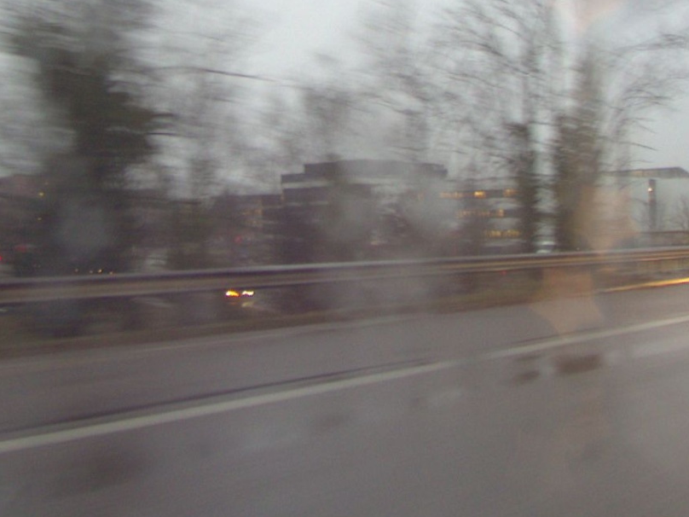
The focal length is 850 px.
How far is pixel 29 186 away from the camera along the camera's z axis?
16.6 m

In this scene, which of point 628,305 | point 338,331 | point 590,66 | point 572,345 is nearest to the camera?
point 572,345

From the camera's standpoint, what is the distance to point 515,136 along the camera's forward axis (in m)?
24.7

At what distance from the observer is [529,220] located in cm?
2654

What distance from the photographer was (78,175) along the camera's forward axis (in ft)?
49.6

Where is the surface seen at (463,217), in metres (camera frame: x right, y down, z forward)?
(2.94, -1.03, 22.08)

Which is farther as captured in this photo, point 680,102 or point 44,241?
point 680,102

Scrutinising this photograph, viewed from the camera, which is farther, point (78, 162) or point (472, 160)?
point (472, 160)

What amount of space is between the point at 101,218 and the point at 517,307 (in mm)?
7790

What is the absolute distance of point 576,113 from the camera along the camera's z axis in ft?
82.9

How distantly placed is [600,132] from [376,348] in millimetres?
18216

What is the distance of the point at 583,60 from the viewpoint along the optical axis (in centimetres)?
2521

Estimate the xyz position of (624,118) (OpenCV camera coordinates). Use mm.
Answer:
(8142, -4012, 26172)

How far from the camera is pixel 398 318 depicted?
41.5ft

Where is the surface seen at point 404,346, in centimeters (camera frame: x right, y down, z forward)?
(66, 96, 996)

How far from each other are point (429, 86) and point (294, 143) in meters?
6.98

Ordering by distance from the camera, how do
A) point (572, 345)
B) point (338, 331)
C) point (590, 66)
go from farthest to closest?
point (590, 66), point (338, 331), point (572, 345)

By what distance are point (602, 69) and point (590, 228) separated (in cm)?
471

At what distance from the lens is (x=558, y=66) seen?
86.5 feet

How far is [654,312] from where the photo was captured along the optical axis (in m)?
13.8

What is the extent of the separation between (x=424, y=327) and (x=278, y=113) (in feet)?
51.2

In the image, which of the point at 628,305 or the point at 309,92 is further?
the point at 309,92

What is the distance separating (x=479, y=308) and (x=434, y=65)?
1278cm
